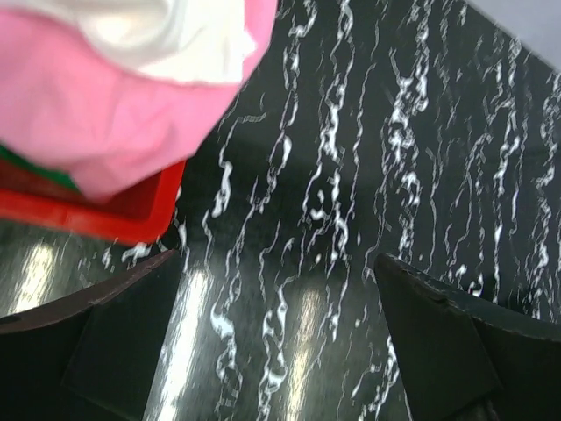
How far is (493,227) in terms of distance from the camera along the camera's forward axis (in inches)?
20.04

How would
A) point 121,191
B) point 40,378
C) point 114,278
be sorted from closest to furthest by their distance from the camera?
point 40,378, point 114,278, point 121,191

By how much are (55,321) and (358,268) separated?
1.155ft

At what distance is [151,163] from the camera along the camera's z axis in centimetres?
22.8

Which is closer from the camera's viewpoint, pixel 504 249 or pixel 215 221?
pixel 215 221

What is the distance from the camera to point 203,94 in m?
0.221

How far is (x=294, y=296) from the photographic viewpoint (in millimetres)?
354

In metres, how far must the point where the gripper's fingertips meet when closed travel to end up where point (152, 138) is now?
0.129

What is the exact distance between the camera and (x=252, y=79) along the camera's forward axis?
1.159 feet

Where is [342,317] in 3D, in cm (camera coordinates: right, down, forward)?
(6.7, 11.5, 37.8)

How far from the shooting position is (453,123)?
1.602 feet

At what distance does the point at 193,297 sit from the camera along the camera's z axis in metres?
0.310

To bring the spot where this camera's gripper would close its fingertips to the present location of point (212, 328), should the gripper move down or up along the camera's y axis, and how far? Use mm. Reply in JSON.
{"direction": "down", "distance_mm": 87}

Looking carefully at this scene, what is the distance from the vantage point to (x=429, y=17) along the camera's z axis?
1.589 ft

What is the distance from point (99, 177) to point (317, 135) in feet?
0.757

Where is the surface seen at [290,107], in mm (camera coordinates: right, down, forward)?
(9, -115, 370)

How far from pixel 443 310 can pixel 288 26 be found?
0.374 metres

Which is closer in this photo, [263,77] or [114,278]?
[114,278]

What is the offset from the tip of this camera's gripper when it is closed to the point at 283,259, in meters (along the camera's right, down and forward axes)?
(0.004, 0.027, 0.203)

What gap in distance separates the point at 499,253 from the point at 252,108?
1.397 ft

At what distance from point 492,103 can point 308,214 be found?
0.386 metres

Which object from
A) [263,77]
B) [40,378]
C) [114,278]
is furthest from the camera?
[263,77]

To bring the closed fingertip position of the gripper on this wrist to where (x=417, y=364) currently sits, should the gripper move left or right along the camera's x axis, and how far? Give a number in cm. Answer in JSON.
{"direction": "right", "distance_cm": 4.3}

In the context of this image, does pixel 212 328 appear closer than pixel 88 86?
No

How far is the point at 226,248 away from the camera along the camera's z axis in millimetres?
327

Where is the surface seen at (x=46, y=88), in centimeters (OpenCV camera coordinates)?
(-13.8, -7.3, 19.7)

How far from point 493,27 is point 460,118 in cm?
19.5
